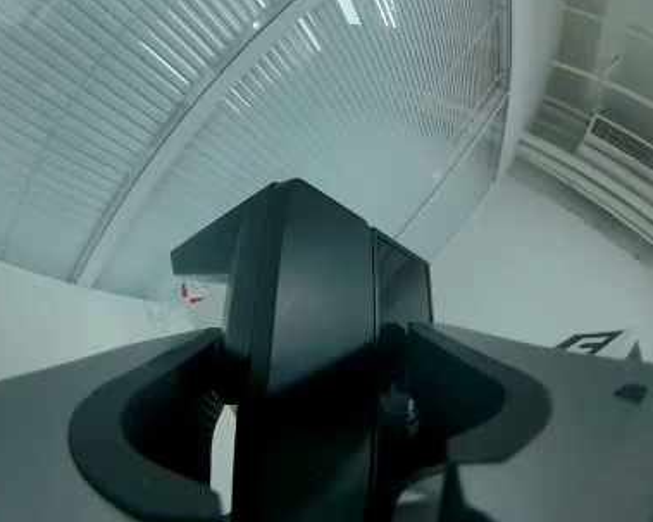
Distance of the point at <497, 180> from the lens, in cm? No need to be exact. 210
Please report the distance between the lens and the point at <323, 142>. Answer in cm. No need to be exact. 60
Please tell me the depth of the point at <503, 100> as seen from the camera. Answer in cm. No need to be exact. 117
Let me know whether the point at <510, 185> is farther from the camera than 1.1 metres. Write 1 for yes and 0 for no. 1
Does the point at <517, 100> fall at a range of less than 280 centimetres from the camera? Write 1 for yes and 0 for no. 1
